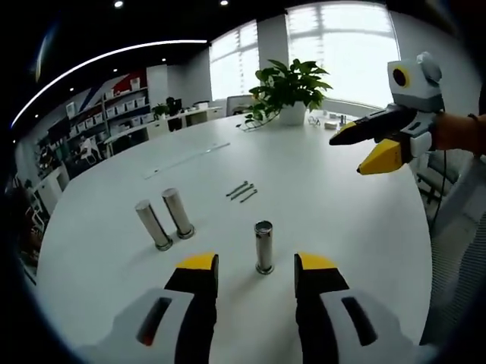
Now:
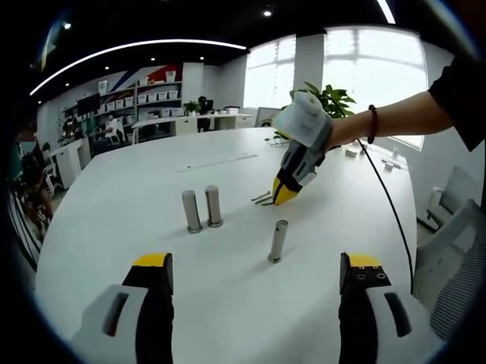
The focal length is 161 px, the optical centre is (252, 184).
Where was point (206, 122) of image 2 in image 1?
[178, 122]
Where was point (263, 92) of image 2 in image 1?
[230, 82]
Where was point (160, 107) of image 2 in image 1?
[130, 117]
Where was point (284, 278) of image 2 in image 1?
[282, 291]
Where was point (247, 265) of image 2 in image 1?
[232, 282]
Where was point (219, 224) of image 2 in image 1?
[190, 233]
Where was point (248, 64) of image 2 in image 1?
[211, 56]
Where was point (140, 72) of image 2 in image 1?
[105, 86]
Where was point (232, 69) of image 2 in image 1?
[196, 64]
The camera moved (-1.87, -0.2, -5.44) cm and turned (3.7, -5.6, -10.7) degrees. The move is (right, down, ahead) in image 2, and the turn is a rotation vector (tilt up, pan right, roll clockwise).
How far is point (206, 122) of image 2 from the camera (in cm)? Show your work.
In image 1: (178, 122)
Lens distortion: too large to triangulate
Depth ~ 362.1 cm
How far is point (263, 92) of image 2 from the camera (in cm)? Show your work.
In image 1: (230, 82)
Lens distortion: too large to triangulate
Depth ~ 343.6 cm
